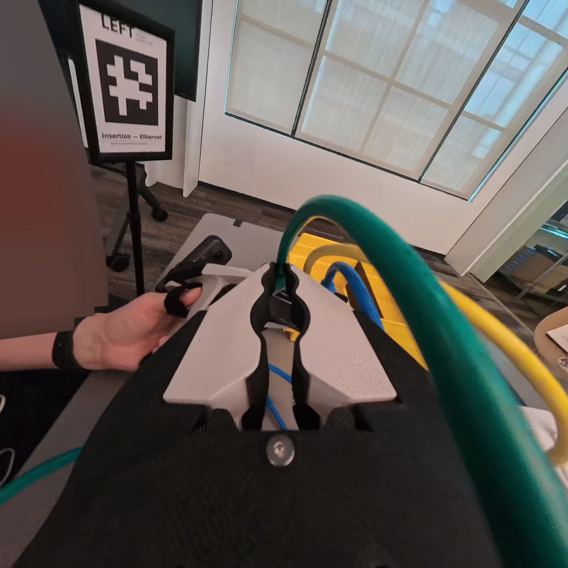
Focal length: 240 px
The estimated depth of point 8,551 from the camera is 16.7 centimetres.
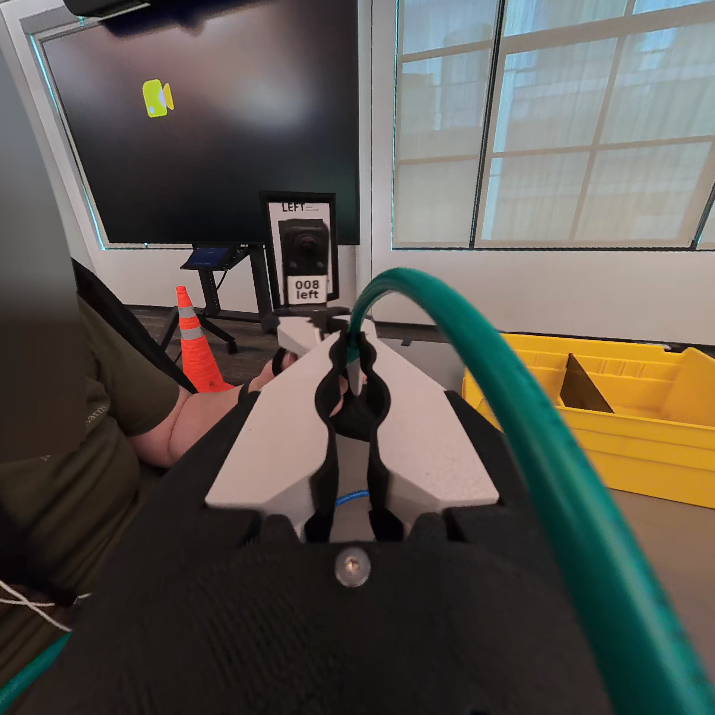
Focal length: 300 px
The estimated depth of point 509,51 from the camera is 211.8 centimetres.
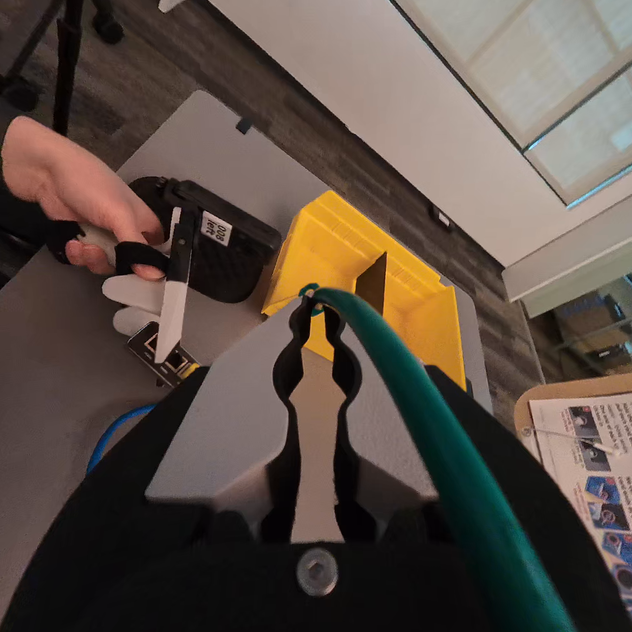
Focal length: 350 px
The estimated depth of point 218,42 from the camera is 222.7 centimetres.
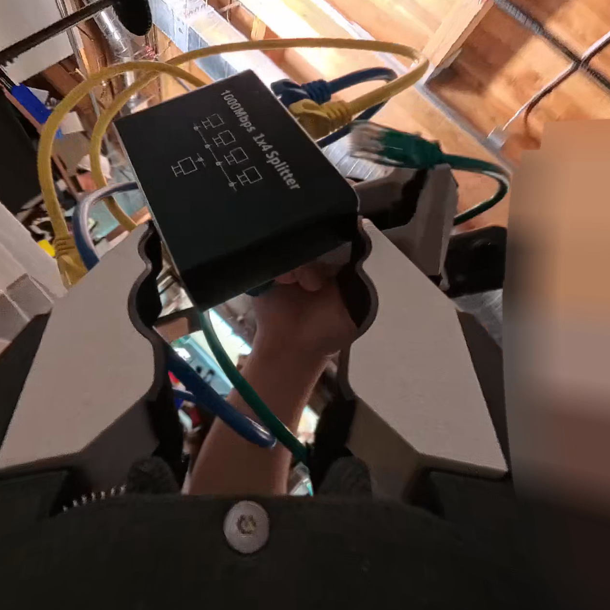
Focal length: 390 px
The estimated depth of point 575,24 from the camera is 207.3 centimetres.
